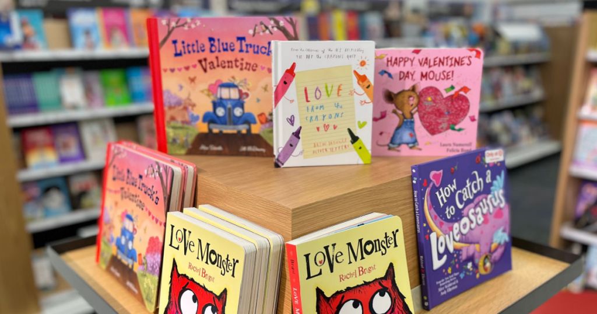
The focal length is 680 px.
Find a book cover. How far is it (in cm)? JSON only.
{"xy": [135, 218], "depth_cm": 101.3}
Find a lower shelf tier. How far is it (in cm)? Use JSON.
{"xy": [485, 297], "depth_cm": 97.6}
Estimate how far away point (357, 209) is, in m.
0.885
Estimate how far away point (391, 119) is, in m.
1.043
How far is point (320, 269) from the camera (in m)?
0.809
